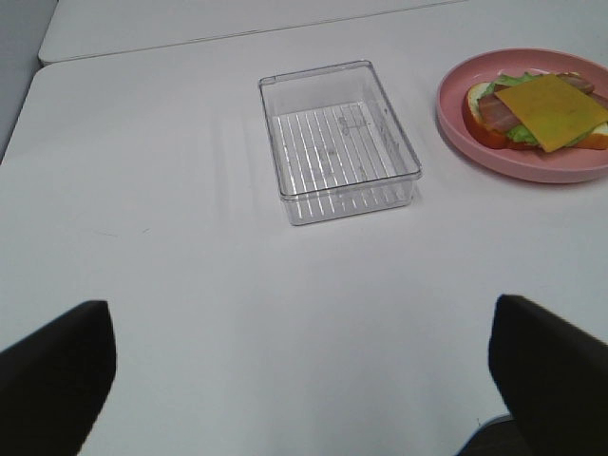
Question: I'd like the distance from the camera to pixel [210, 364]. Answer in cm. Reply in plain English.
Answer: The camera is 37.4cm from pixel [210, 364].

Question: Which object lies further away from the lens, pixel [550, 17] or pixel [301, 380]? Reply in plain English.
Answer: Probably pixel [550, 17].

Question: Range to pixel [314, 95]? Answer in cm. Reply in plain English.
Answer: Around 56.2cm.

